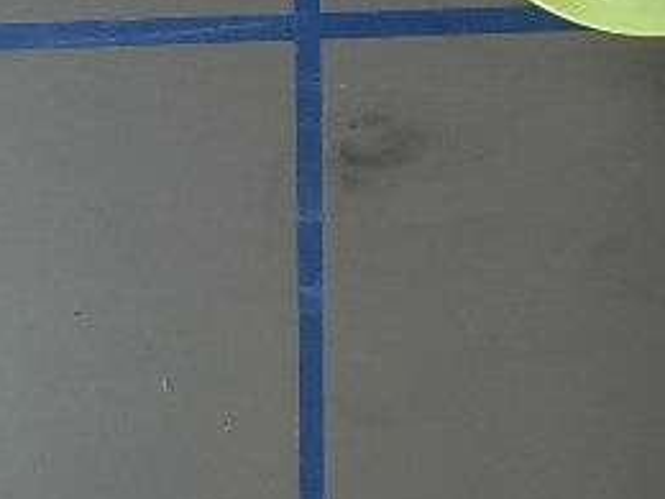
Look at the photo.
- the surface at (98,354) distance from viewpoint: 0.472 m
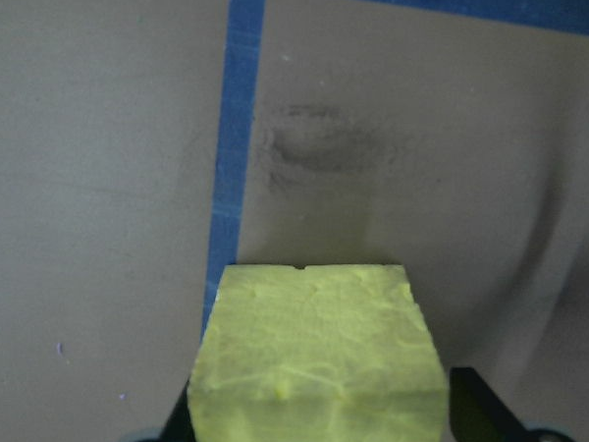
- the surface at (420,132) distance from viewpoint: 0.142 m
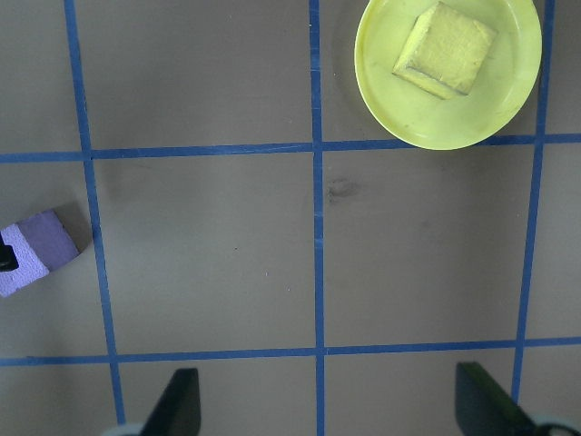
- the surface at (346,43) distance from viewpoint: 0.426 m
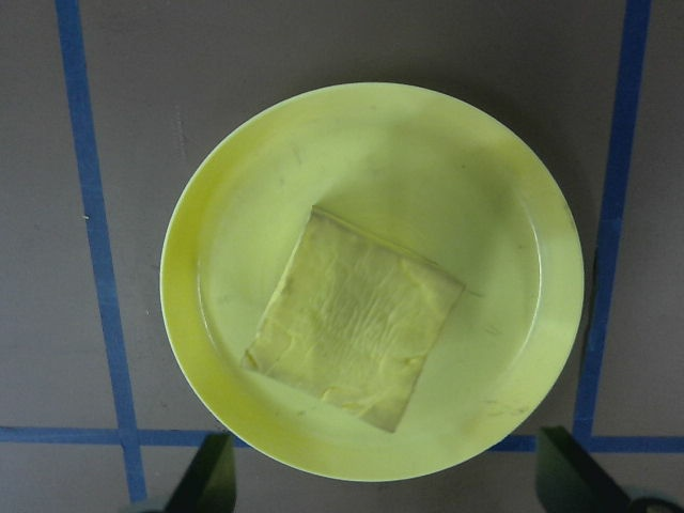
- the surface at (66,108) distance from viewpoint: 0.222 m
